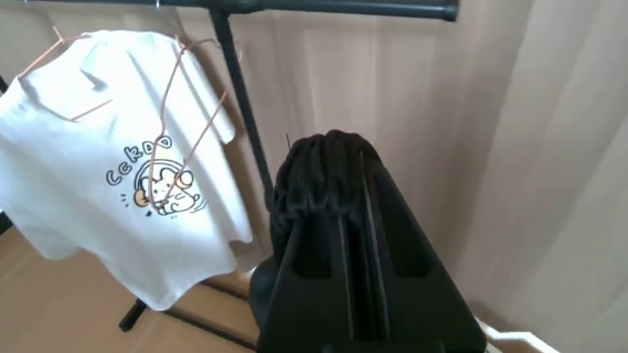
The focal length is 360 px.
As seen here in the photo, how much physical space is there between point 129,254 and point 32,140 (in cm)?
38.2

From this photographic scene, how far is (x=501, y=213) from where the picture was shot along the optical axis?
856 mm

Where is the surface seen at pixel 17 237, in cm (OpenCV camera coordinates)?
(-151.5, 31.4, 186.0)

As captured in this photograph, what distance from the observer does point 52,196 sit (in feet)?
2.43

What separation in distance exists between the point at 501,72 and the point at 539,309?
82.9cm

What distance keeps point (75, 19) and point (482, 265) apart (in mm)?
1320

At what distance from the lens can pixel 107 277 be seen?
164.1 cm

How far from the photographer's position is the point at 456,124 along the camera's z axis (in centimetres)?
74.9

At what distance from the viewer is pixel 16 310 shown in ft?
5.12

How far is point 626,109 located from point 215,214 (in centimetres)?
96.7

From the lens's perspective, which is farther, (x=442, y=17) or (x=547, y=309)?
(x=547, y=309)

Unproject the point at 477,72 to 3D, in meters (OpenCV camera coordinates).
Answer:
(0.301, -0.191, 0.657)

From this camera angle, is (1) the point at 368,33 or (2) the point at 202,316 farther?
(2) the point at 202,316

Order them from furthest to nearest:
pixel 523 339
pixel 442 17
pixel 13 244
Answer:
pixel 13 244
pixel 523 339
pixel 442 17

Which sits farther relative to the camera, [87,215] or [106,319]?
[106,319]

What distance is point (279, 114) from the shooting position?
93.2 centimetres

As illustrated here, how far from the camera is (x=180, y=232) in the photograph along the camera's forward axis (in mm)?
1042

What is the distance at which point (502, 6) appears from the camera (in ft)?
1.85

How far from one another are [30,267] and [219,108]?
4.871 feet

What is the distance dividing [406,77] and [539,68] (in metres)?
0.23

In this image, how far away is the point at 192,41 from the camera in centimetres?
88.9

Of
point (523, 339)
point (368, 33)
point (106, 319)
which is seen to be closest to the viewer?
point (368, 33)

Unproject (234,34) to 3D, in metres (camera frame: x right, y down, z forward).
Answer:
(-0.172, -0.310, 0.798)
